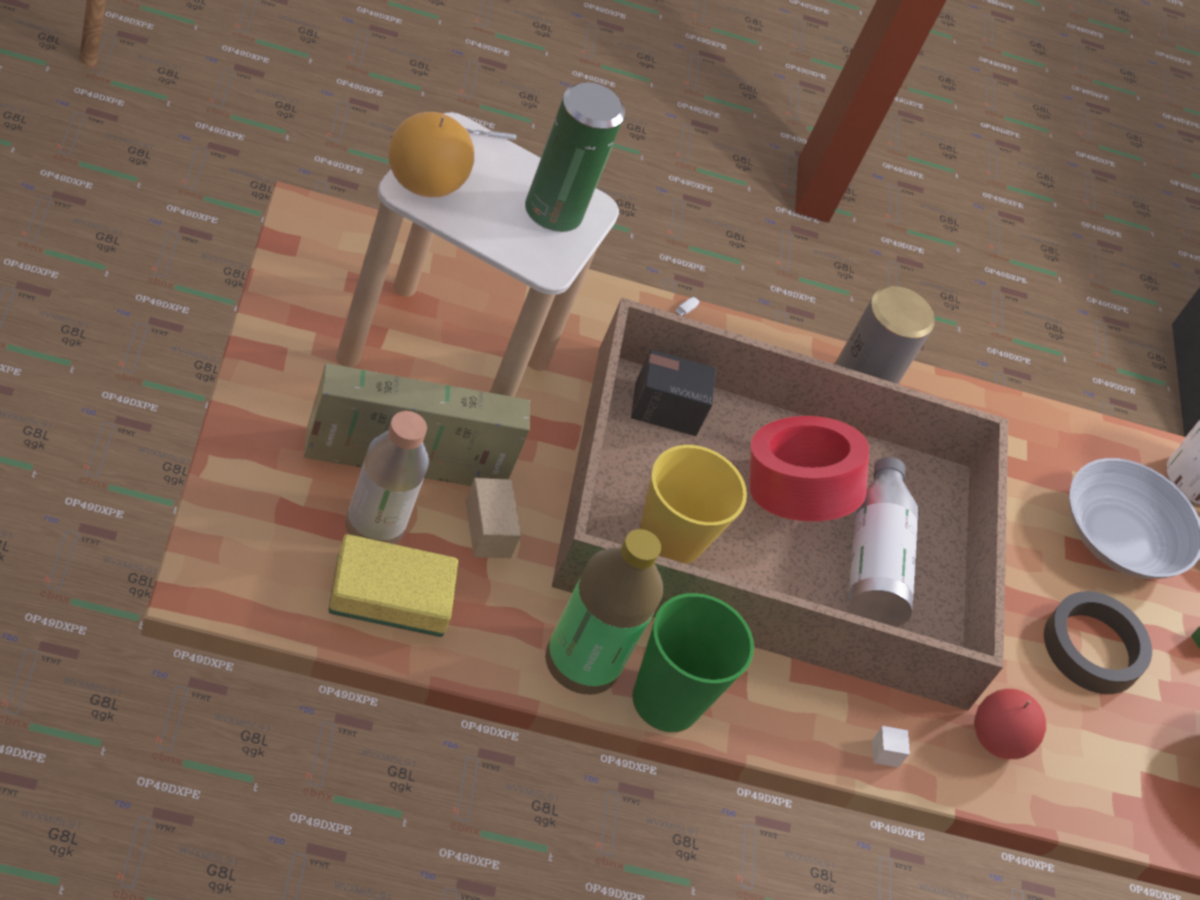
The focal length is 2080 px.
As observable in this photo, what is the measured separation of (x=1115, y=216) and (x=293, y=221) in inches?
84.20

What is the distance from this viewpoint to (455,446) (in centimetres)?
184.9

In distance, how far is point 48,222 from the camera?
3.044 m

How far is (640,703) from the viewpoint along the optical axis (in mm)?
1783

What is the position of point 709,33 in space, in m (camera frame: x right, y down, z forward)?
(0.198, -0.752, 3.761)

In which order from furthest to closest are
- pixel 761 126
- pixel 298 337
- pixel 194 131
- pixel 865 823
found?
pixel 761 126
pixel 194 131
pixel 865 823
pixel 298 337

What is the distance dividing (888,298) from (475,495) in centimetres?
46.9

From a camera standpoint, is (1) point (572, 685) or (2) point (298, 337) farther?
(2) point (298, 337)

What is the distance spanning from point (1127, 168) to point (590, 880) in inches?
75.24

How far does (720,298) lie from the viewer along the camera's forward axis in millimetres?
3348

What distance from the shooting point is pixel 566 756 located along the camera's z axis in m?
2.735

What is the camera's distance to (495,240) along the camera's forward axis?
1.781 metres

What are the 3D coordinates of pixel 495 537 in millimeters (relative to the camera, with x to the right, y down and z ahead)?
(-92, 77, 1827)

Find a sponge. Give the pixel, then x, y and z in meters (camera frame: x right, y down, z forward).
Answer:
(393,586), at (-0.175, 0.116, 1.766)

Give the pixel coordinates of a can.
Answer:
(888,334)

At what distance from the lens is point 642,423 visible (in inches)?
78.68

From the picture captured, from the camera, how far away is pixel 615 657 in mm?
1750

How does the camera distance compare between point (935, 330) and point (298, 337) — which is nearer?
point (298, 337)

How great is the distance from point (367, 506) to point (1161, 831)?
77.1 cm
